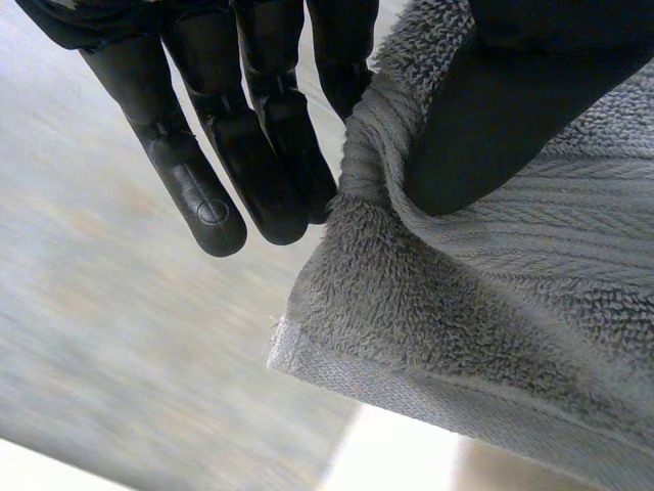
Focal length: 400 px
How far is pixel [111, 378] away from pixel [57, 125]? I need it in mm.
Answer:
322
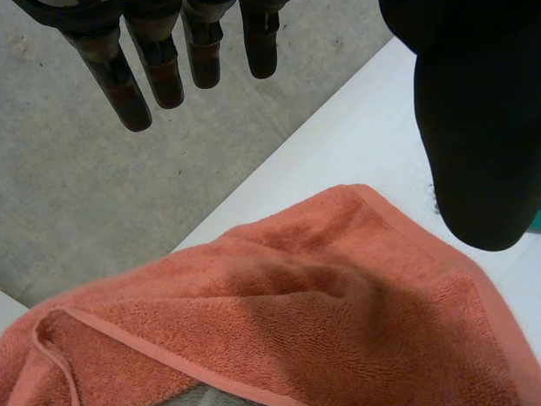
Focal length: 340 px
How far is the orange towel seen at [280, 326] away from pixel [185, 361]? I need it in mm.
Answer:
61
